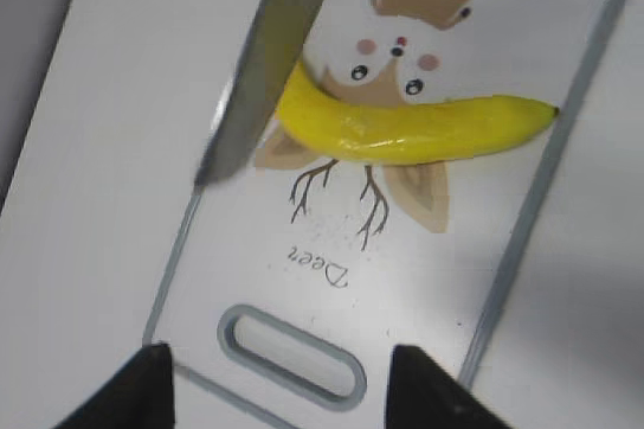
> Which side of the banana do I put my fingers on to slide it closer to the gripper, left or right, in the camera view?
right
> From the camera's view, can you rule out the banana being to the right of the thin blade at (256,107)?
no
